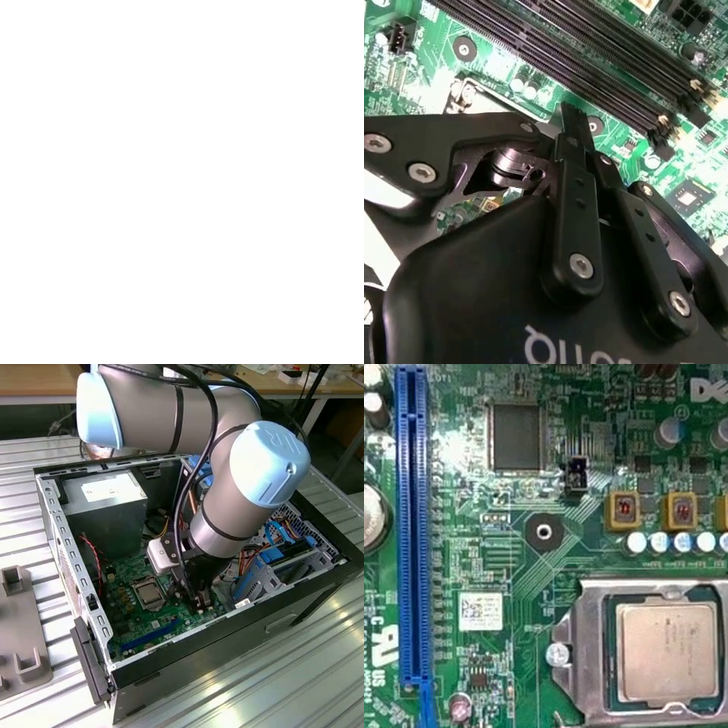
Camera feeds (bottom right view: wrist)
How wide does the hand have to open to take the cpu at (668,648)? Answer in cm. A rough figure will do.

3

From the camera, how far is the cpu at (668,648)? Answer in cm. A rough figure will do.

17

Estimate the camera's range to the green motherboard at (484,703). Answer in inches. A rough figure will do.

7

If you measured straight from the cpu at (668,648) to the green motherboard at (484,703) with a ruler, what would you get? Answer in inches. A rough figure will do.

2

